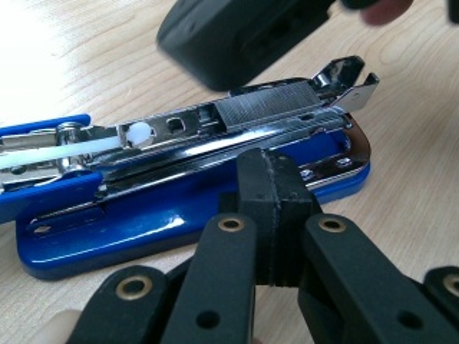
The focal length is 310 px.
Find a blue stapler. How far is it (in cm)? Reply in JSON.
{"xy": [106, 191], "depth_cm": 9.7}
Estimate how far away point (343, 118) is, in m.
0.126
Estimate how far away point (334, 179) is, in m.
0.117
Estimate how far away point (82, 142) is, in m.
0.092
